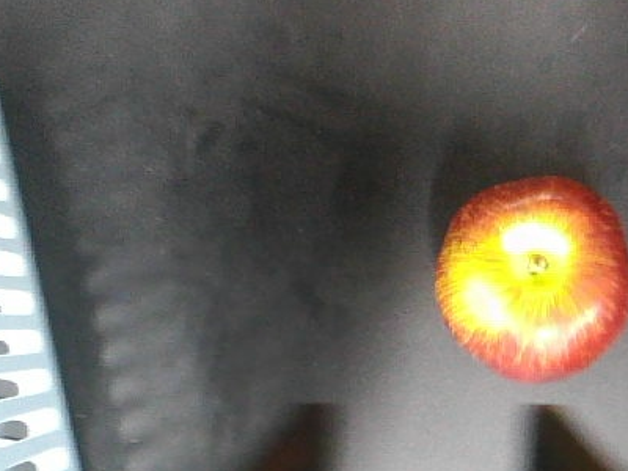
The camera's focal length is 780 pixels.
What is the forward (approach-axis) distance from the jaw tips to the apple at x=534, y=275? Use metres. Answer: 0.142
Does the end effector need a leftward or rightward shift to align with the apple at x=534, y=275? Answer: right
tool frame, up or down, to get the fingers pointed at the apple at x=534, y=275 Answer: down
